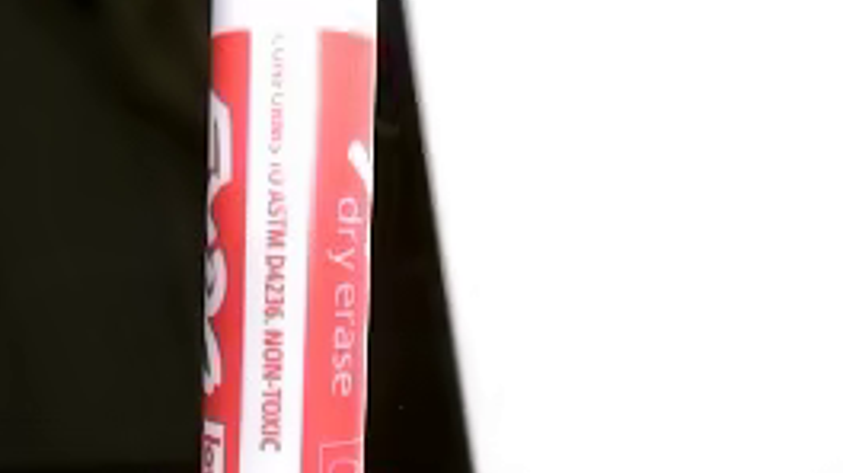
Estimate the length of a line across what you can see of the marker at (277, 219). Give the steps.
Real size: about 2.1 cm
Edges: (209, 219), (368, 221)
Size in the image = sqrt((368 - 209)^2 + (221 - 219)^2) = 159 px
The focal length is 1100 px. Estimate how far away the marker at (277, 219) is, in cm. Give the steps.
Depth = focal length * real size / size in the image = 1100 * 2.1 / 159 = 14.5 cm
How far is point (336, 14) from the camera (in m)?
0.143
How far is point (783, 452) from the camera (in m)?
0.274
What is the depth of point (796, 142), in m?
0.242
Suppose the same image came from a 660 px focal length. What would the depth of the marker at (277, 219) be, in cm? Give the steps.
Depth = focal length * real size / size in the image = 660 * 2.1 / 159 = 8.7 cm
